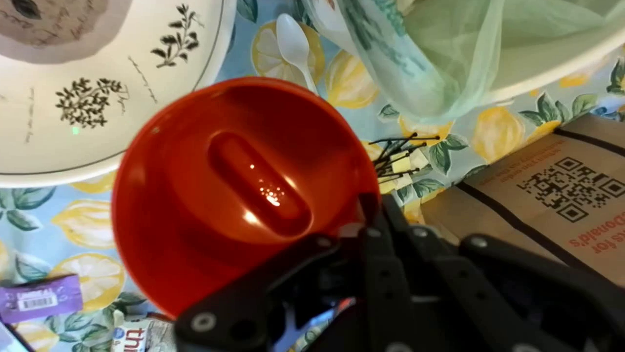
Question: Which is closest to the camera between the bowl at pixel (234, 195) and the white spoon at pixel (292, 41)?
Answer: the bowl

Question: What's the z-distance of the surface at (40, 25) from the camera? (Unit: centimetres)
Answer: roughly 30 centimetres

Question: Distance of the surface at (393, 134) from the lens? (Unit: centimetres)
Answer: roughly 44 centimetres

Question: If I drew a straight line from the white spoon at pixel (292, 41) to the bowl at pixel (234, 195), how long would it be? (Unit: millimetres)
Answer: roughly 214 millimetres

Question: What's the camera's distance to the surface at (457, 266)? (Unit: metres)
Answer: roughly 0.10 metres

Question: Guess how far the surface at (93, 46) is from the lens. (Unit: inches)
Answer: roughly 12 inches

